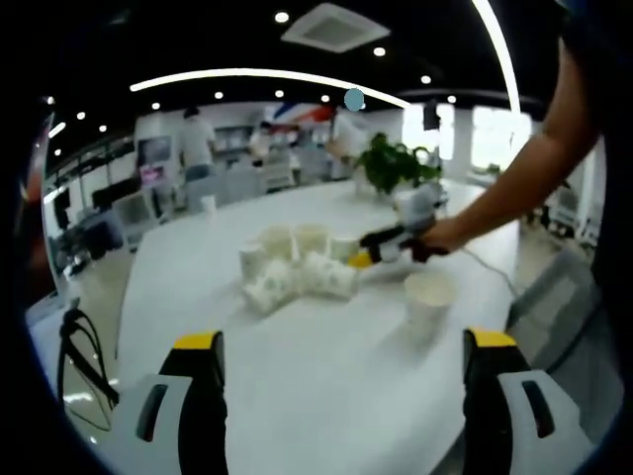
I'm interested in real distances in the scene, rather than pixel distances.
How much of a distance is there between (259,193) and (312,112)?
16.013 ft

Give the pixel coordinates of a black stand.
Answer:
[79, 356]

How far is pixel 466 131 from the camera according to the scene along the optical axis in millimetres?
3827

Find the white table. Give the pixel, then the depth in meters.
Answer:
(297,396), 0.200 meters

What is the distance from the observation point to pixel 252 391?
0.198 m

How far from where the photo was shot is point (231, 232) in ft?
2.163

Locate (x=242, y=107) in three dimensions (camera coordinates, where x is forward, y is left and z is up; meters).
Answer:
(3.870, 2.251, 3.227)

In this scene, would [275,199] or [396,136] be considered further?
[396,136]

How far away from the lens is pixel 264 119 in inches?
168.80

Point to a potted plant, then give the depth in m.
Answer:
(396, 163), 0.789 m

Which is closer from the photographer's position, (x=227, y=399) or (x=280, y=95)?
(x=227, y=399)

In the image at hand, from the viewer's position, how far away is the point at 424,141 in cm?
453.0

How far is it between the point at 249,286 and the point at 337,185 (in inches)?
45.62

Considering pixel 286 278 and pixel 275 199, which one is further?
pixel 275 199

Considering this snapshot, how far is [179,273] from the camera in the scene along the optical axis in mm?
423

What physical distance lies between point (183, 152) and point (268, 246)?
231.4 cm

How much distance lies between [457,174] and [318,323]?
17.385 ft

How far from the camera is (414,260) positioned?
0.383 meters

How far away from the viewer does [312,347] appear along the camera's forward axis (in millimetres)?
271

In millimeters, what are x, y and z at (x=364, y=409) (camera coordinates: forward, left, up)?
(184, -30, -188)
